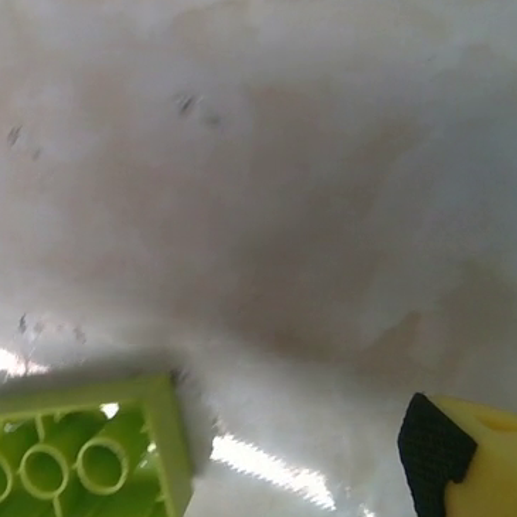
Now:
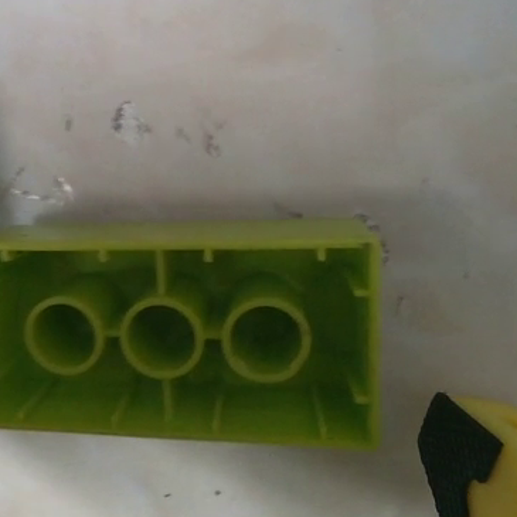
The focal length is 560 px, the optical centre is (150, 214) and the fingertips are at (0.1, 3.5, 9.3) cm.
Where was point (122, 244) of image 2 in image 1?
[15, 414]
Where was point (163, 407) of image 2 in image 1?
out of view
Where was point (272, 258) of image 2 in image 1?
[96, 414]
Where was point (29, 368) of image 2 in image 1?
out of view
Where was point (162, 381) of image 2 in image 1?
[52, 500]
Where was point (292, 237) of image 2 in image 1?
[100, 400]
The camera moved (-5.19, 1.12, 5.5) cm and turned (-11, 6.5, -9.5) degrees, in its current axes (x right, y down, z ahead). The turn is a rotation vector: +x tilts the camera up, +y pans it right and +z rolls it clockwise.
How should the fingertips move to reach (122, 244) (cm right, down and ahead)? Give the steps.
Match in image 1: (15, 414)
Lens distortion: small
With the camera's turn undone = (15, 414) rotated by (11, -6.5, 9.5) degrees = (-69, 275)
Disparity in x = -69 - 122 = -191 px
Pixels from centre = -69 - 150 = -219 px
Depth = (focal length * move right - pixels from centre * move ahead) / disparity = (560 * (-5.19) - (-219) * 5.5) / (-191) = (-2906.4 - (-1204.5)) / (-191) = -1701.9 / (-191) = 8.9 cm
Right of the camera = (x - centre x) * depth / focal length = (122 - 150) * 8.9 / 560 = -0.4 cm
Down from the camera = (y - centre y) * depth / focal length = (244 - 214) * 8.9 / 560 = 0.5 cm
Offset = (right, down, depth) - fingertips = (-0.4, 0.5, 8.9) - (0.1, 3.5, 9.3) = (-0.5, -3.0, -0.4) cm
Is that point where the fingertips would close? no
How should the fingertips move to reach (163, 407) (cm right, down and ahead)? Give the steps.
Match in image 1: out of view, so can't triangulate
Depth: about 9.2 cm
Right of the camera = (x - centre x) * depth / focal length = (163 - 150) * 9.2 / 560 = 0.2 cm
Down from the camera = (y - centre y) * depth / focal length = (407 - 214) * 9.2 / 560 = 3.2 cm
Offset = (right, down, depth) - fingertips = (0.2, 3.2, 9.2) - (0.1, 3.5, 9.3) = (0.1, -0.3, -0.1) cm
Is that point where the fingertips would close? yes
